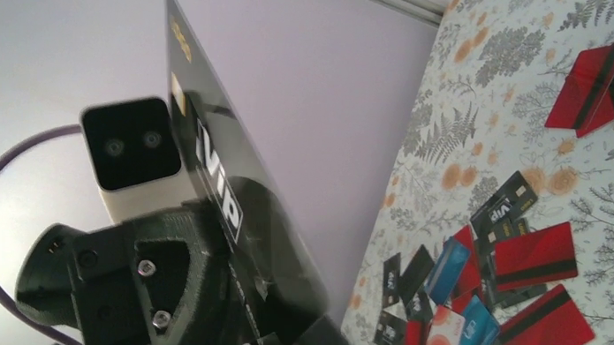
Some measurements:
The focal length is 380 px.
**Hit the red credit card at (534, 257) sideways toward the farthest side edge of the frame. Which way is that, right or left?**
left

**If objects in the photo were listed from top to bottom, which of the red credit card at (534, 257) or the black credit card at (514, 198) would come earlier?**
the black credit card

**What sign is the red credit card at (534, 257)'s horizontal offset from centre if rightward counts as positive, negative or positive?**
positive

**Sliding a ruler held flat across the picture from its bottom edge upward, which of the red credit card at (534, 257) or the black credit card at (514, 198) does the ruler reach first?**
the red credit card

